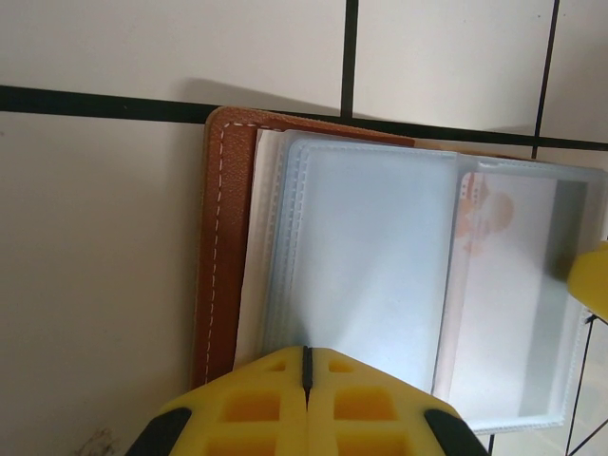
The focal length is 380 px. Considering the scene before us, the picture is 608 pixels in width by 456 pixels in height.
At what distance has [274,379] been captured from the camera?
74mm

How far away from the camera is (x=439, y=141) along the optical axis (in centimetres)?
11.8

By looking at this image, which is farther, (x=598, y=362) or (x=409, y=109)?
(x=598, y=362)

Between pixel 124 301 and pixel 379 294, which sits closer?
pixel 124 301

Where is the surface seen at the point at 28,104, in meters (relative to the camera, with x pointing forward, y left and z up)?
(0.061, 0.045, 0.021)

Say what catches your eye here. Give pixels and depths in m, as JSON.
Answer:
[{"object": "blue-grey pocket leaves", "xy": [370, 256], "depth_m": 0.098}]

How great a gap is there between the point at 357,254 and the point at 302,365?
3.1 centimetres

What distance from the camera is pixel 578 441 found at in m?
0.25

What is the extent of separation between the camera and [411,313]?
110 millimetres

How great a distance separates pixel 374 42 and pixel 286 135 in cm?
4.0

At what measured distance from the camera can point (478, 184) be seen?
0.12 meters

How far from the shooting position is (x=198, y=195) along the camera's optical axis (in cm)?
7.9

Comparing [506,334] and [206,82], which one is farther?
[506,334]

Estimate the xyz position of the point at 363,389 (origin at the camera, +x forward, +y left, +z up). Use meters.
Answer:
(0.071, -0.012, -0.030)

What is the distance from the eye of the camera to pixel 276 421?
0.06 m

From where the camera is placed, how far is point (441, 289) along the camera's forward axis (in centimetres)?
11.4

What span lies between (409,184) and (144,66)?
2.66 inches

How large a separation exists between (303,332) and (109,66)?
6.9 cm
